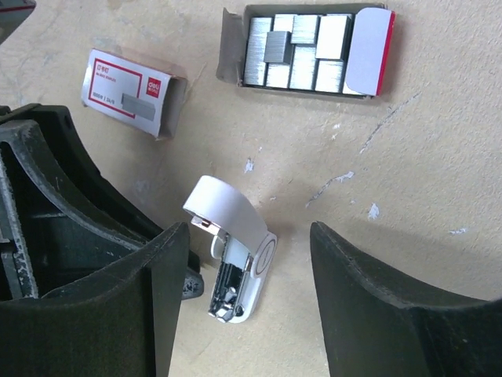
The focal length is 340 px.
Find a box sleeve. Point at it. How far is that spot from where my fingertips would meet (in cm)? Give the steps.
Where the fingertips would meet: at (248, 229), depth ≈ 15.0 cm
Box sleeve: at (129, 92), depth ≈ 20.5 cm
Forward = object depth - fingertip depth = 20.5 - 15.0 = 5.5 cm
Right of the fingertips ≈ -7.3 cm
Down from the fingertips ≈ -7.7 cm
Distance = √(forward² + right² + down²) = √(5.5² + (-7.3)² + (-7.7)²) = 12.0 cm
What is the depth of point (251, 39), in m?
0.173
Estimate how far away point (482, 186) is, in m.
0.144
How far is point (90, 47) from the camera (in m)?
0.237
